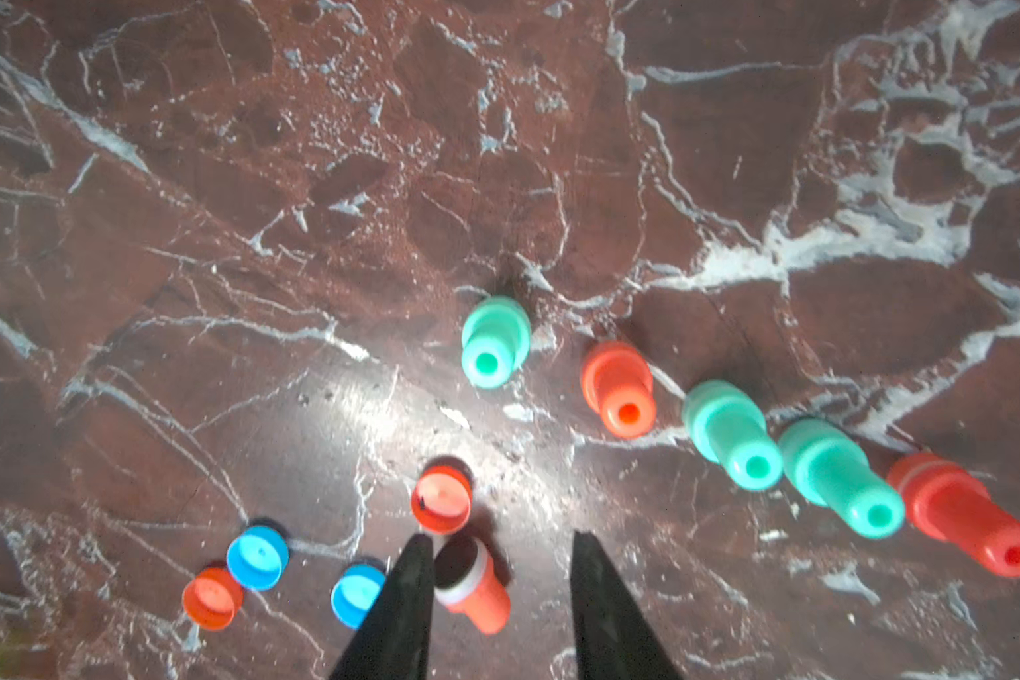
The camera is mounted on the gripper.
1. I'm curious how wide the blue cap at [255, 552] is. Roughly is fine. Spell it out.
Three centimetres
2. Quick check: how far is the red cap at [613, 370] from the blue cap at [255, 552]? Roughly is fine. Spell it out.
Nineteen centimetres
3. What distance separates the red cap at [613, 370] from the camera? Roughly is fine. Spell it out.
Sixteen centimetres
